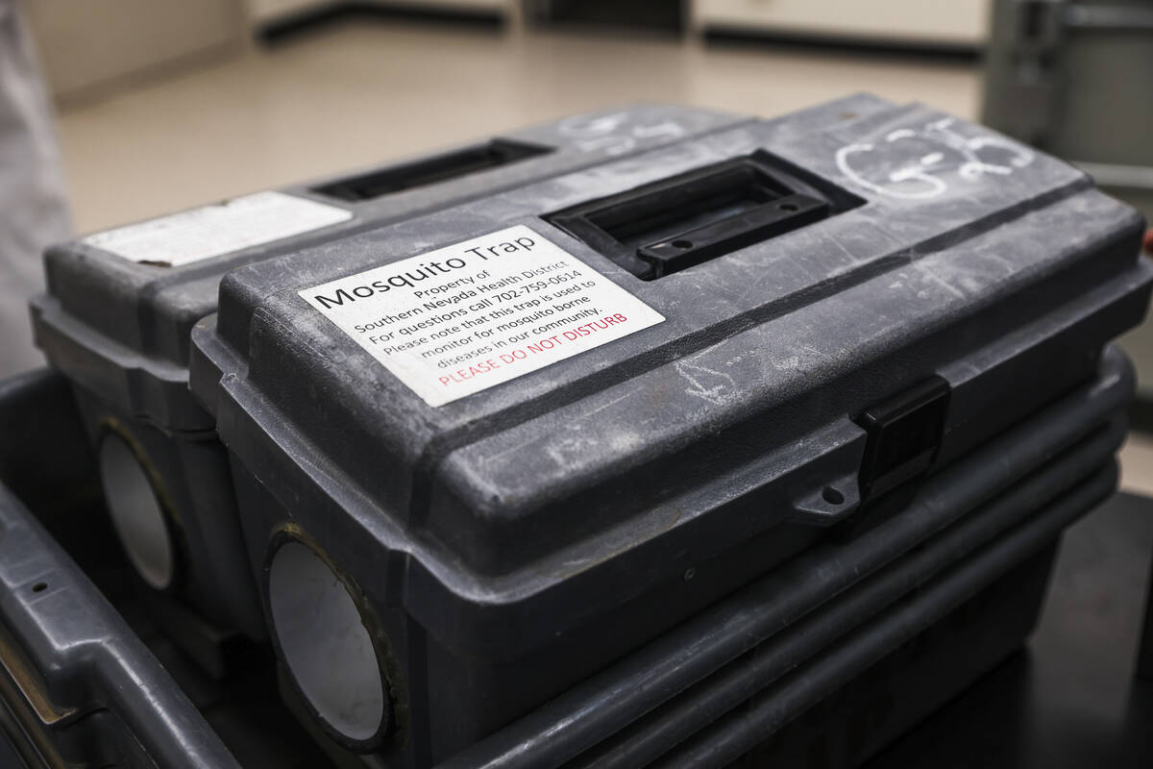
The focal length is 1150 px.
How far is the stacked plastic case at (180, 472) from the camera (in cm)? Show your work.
Edges: (731, 113), (241, 630)
True size ≈ 39.5 cm
Size in pixels = √((731 - 241)² + (630 - 113)²) = 712 px
Distance = focal length · true size / size in pixels = 1150 · 39.5 / 712 = 63.8 cm
